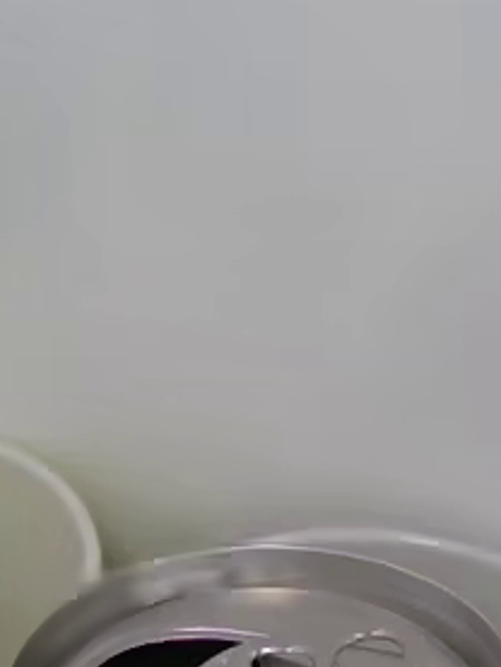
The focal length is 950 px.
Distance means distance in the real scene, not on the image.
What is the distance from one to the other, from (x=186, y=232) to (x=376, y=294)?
6.9cm

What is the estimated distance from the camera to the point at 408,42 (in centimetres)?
29.3

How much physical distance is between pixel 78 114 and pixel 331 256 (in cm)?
9.7

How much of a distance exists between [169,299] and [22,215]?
0.201 feet

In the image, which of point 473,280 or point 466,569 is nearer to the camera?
point 473,280

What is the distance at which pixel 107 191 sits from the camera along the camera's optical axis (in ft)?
1.107

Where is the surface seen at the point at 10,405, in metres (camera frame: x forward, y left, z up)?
(0.394, 0.099, -0.031)

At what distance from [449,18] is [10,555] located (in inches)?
10.47

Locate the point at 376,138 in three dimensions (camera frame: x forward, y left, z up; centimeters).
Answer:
(30.4, -3.9, 6.0)

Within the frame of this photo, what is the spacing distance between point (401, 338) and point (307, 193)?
5.9 cm

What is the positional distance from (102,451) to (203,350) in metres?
0.072

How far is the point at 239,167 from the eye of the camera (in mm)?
320

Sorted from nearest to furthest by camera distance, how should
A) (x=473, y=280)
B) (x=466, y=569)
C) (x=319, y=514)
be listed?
(x=473, y=280), (x=466, y=569), (x=319, y=514)

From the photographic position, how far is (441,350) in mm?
326

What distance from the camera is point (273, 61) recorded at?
0.305 metres

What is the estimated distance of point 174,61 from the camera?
314mm

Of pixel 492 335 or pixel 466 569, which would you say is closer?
pixel 492 335

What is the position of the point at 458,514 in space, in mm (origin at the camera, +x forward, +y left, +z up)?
(356, -80, -69)

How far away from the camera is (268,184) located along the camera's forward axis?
31.9 centimetres

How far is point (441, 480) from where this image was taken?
1.150 feet

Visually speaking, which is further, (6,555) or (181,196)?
(6,555)

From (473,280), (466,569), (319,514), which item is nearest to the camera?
(473,280)

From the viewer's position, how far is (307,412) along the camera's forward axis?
0.353 meters
